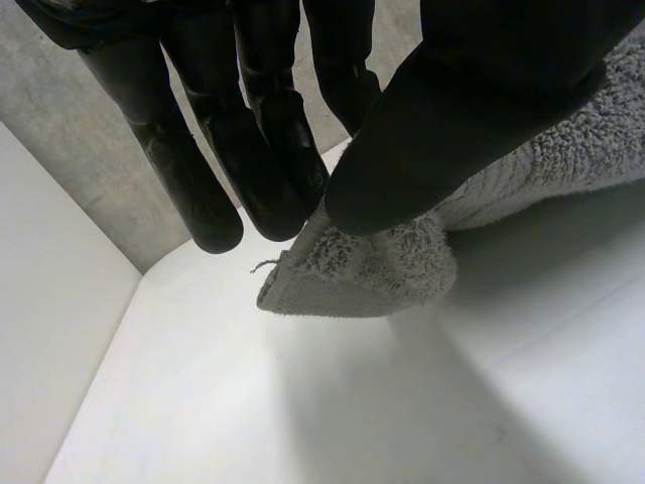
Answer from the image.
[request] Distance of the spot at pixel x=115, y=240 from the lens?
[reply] Approximately 0.650m.
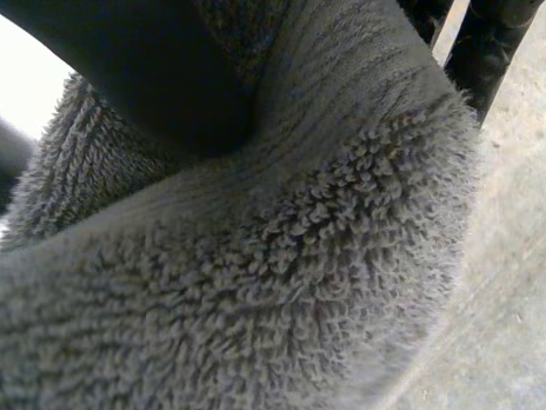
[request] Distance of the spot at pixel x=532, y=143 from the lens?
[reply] Approximately 0.656m.
